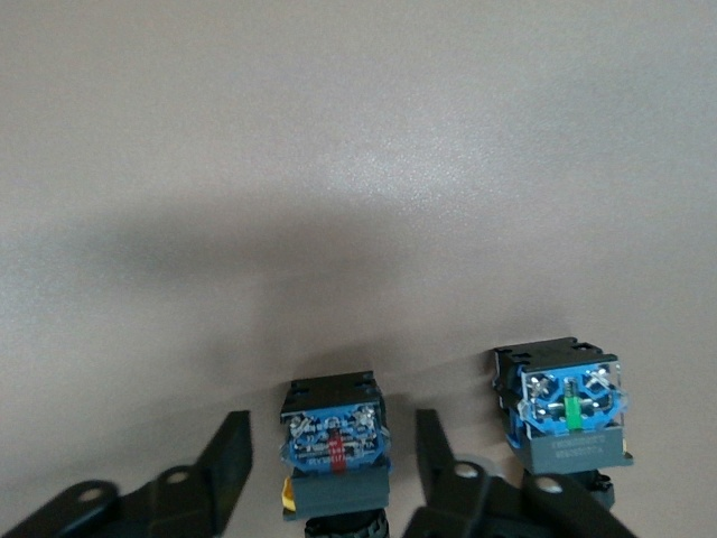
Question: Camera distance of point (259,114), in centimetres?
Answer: 14.9 cm

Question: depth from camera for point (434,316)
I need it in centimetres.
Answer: 16.3 cm

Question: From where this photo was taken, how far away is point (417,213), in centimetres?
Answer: 15.7 cm

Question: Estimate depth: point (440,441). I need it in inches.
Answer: 5.2 in

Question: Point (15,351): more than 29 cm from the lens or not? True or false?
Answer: false

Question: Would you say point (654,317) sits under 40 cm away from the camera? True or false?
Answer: true

